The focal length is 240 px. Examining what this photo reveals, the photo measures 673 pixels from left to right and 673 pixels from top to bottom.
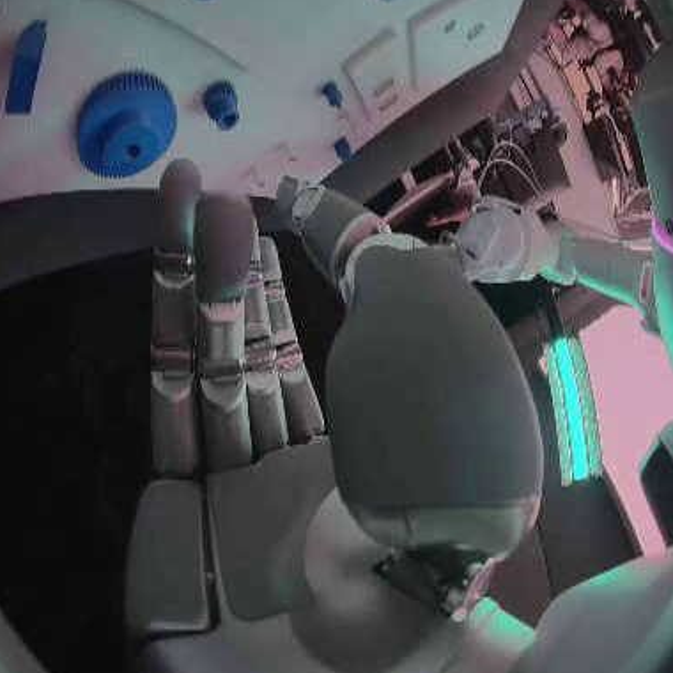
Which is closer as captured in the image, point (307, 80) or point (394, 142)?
point (307, 80)

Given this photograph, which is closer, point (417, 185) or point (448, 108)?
point (448, 108)

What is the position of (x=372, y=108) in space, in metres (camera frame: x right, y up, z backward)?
(0.043, 0.202, -0.216)

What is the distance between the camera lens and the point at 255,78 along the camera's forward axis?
0.116 m

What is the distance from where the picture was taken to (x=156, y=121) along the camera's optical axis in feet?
0.275

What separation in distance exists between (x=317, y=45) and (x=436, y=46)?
0.441ft

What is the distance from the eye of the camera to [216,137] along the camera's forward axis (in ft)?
0.474

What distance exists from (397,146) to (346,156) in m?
0.183

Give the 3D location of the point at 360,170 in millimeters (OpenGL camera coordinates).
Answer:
(47, 247, -402)

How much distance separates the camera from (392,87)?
19.1cm

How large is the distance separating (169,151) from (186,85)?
48 mm

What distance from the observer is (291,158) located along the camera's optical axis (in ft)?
0.786

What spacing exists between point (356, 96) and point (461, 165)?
1.345 m

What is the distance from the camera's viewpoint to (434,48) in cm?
15.2

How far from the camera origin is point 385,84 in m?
0.181

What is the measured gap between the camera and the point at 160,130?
0.293ft

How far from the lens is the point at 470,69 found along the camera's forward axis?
0.717 feet

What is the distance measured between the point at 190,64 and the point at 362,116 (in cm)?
20.9

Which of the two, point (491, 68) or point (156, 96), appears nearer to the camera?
point (156, 96)

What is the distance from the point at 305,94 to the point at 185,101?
4.04 inches

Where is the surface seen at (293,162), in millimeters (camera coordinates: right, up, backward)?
(-51, 164, -248)

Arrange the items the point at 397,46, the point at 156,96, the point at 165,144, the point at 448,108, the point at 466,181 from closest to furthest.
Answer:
1. the point at 156,96
2. the point at 165,144
3. the point at 397,46
4. the point at 448,108
5. the point at 466,181

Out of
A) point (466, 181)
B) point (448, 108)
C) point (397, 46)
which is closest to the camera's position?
point (397, 46)
